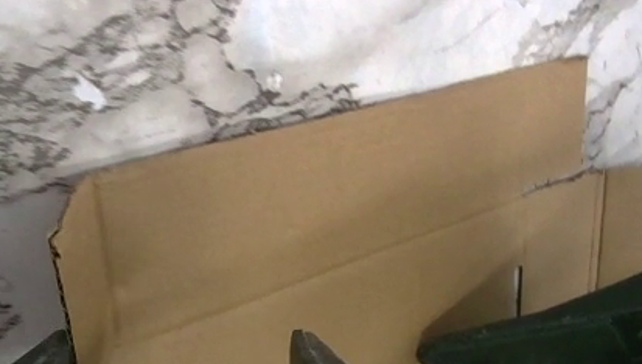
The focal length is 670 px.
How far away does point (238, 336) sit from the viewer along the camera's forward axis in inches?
7.77

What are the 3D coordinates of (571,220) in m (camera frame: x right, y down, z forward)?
(0.104, 0.017, 0.304)

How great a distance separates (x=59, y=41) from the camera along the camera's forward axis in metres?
0.152

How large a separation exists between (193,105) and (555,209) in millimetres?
177

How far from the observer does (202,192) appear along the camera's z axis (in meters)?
0.182

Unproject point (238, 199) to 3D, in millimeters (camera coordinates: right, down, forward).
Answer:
(-24, 5, 190)

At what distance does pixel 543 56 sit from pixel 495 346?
11.0cm

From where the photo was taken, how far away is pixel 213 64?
0.179 m

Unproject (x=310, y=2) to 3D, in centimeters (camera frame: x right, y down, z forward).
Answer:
(-0.4, -5.0, 19.8)

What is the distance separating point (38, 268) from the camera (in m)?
0.155

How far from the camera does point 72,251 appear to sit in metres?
0.146

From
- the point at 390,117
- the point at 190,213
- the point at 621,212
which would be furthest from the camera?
the point at 621,212

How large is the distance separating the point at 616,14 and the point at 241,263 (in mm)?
198

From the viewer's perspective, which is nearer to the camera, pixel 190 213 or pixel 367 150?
pixel 190 213

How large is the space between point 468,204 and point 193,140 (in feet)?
0.390

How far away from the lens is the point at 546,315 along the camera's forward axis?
0.787ft

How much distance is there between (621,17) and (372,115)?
0.467ft

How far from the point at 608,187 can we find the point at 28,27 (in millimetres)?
255

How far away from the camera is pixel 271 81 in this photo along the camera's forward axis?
192mm

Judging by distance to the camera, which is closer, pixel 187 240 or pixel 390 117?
pixel 187 240

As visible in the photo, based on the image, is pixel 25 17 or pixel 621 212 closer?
pixel 25 17

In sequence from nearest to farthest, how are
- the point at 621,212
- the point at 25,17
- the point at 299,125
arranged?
the point at 25,17, the point at 299,125, the point at 621,212

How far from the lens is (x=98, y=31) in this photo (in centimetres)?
15.8
